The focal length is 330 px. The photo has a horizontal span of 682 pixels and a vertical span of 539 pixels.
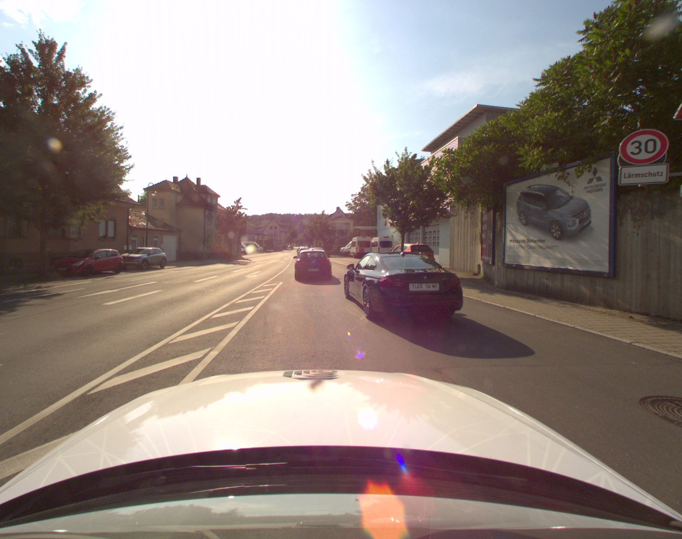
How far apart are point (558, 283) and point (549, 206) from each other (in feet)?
6.85

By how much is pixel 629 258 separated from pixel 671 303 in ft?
3.59

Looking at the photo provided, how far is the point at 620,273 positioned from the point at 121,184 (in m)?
21.1

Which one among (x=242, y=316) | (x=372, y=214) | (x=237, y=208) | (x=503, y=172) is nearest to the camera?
(x=242, y=316)

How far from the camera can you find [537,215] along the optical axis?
10.2 meters

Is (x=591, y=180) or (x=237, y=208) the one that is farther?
(x=237, y=208)

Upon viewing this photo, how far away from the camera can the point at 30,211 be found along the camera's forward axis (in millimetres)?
16539

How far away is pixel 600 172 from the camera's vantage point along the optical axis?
827 centimetres

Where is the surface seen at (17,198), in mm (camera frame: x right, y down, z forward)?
(-14325, -3046, 13036)

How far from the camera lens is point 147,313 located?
7.53 meters

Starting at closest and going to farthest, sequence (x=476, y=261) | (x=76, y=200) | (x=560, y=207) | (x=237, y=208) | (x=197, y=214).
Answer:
(x=560, y=207) < (x=76, y=200) < (x=476, y=261) < (x=197, y=214) < (x=237, y=208)

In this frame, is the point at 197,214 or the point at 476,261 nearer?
the point at 476,261

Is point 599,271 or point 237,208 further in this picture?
point 237,208

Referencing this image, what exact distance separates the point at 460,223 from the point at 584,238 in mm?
13025

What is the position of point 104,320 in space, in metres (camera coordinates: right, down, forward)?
(-5.12, 1.10, 6.76)

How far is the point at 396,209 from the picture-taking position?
18523 mm

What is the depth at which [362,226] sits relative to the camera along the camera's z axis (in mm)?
56498

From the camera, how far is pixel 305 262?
15048 mm

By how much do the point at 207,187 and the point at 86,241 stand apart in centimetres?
2459

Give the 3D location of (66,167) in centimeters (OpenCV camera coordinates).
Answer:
(-1198, -436, 1296)

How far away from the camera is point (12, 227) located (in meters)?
15.9

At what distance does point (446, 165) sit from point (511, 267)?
13.1 feet

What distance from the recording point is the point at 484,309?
831 cm
